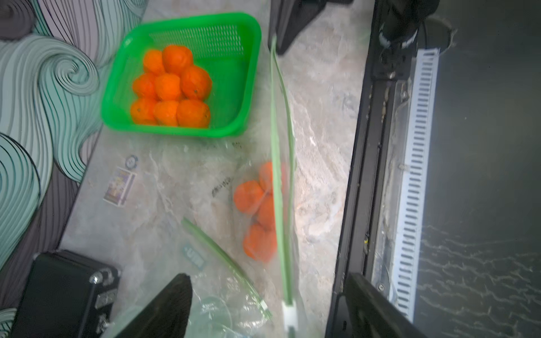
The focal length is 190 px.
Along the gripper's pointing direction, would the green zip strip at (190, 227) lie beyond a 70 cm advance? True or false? False
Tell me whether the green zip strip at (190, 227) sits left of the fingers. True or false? True
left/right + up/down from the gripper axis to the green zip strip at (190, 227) 17.9 cm left, 21.9 cm down
